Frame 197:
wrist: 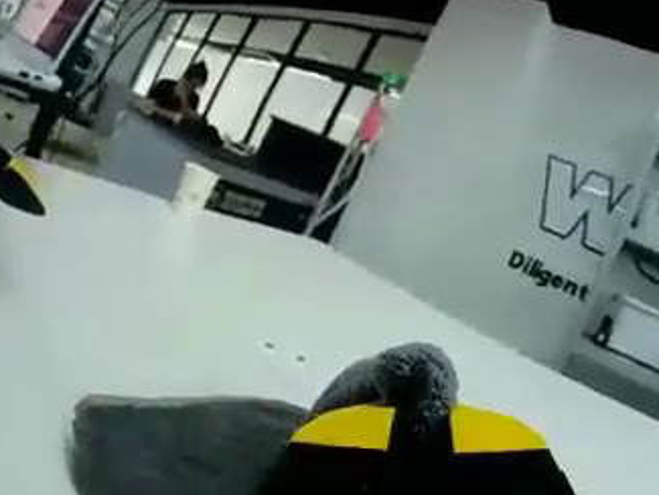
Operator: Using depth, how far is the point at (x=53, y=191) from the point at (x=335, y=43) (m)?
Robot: 4.32
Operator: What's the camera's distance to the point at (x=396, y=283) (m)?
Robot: 2.83
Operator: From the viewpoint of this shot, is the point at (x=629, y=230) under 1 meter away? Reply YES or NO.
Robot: NO
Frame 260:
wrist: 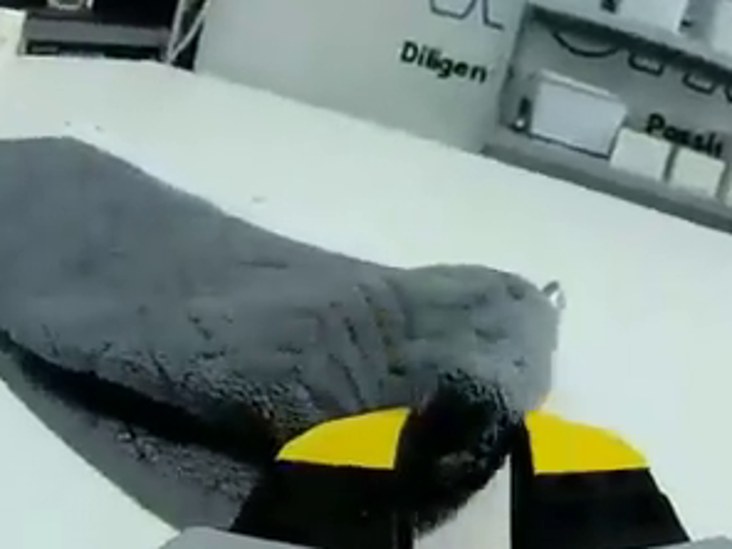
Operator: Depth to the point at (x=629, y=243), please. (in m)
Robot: 0.56
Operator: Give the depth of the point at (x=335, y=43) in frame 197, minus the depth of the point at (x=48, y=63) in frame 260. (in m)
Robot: 3.50
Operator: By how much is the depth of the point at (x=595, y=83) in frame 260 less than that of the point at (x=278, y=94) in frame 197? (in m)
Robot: 2.41
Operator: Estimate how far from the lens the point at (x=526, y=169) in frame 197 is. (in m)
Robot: 2.44
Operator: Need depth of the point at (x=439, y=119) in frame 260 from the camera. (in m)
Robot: 2.56
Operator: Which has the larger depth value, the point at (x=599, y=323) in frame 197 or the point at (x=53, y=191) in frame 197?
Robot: point at (x=599, y=323) in frame 197
